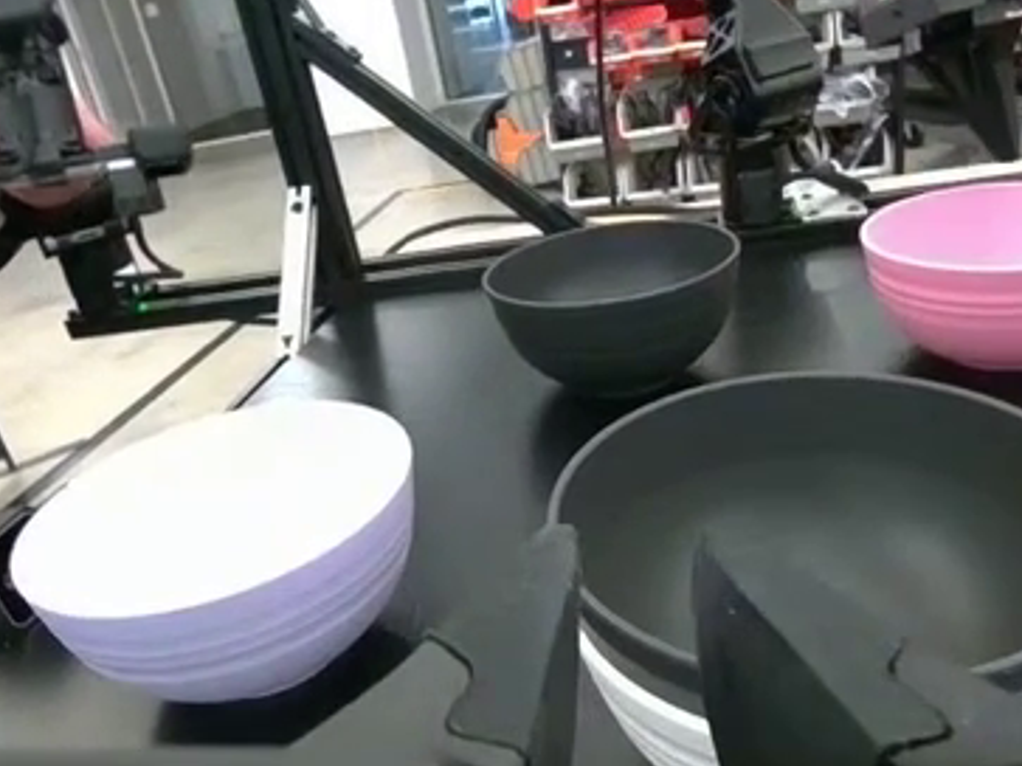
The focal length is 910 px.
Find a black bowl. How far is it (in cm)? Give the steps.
Location: (626, 325)
Endpoints: (501, 324), (733, 295)
Apparent size = sqrt((733 - 501)^2 + (324 - 295)^2) = 234 px
Actual size: about 12.4 cm
Depth = focal length * actual size / apparent size = 910 * 12.4 / 234 = 48.2 cm
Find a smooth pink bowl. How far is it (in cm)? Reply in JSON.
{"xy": [969, 297], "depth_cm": 44.3}
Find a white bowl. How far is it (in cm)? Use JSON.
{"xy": [668, 733], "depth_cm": 21.9}
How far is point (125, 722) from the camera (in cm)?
34.0
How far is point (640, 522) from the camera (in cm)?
30.5
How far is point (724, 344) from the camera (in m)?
0.550
